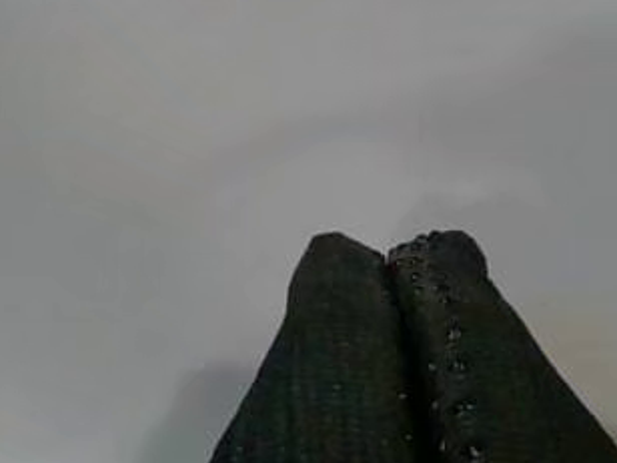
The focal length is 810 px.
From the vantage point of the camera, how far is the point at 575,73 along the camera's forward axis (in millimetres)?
169

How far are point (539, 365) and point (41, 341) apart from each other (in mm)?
98

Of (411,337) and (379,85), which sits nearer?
(411,337)

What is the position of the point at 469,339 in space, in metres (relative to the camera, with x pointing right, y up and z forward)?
(0.014, -0.010, 0.072)

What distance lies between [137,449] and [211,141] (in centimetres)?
6.6

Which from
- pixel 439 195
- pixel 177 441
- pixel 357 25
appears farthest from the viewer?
pixel 357 25

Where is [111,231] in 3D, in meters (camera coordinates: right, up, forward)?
(-0.038, 0.000, 0.155)

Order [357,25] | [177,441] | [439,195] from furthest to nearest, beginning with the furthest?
[357,25] → [439,195] → [177,441]

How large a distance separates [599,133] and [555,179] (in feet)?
0.052

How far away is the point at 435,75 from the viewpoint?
173mm

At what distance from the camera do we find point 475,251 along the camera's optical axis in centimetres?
9.9

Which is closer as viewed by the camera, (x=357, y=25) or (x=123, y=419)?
(x=123, y=419)

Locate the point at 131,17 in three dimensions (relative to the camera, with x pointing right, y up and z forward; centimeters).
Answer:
(-4.4, 5.3, 19.6)

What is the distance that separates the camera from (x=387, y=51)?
0.179 meters

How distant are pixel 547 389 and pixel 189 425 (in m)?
0.074

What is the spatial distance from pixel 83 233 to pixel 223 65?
0.170ft

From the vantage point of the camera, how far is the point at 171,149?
6.57 inches

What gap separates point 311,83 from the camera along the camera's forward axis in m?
0.175

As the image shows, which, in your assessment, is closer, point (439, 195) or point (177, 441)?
point (177, 441)

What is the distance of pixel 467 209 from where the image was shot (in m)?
0.149

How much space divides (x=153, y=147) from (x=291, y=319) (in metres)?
0.095

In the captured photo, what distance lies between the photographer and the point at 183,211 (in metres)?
0.156

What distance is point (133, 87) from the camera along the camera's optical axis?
0.180 meters
